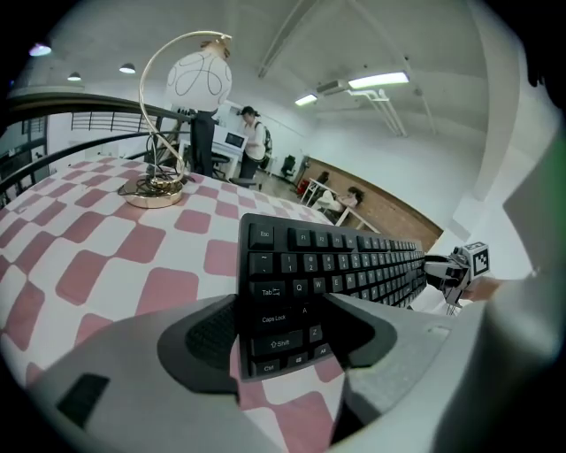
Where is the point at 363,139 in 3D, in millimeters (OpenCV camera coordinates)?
(2328, -2512, 3038)

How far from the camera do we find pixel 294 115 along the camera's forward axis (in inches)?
184.90

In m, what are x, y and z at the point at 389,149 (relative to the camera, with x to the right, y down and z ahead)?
(2.576, -1.887, 2.414)

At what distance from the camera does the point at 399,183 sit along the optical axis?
7.342 feet

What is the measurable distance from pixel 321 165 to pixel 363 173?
1862 mm

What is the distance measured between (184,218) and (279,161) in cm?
638.6

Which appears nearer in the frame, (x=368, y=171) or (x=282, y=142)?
(x=368, y=171)

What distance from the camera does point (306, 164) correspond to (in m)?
4.729

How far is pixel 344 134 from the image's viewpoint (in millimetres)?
3681

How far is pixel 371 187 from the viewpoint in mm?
2829

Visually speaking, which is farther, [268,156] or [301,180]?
[301,180]

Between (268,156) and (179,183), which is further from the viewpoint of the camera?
(268,156)

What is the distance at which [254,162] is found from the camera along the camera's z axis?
2266 millimetres

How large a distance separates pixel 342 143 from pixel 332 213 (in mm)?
2423

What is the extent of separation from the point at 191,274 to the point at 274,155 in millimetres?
6393

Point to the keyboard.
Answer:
(346, 264)

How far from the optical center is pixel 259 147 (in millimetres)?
2074

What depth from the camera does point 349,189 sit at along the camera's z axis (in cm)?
302.2
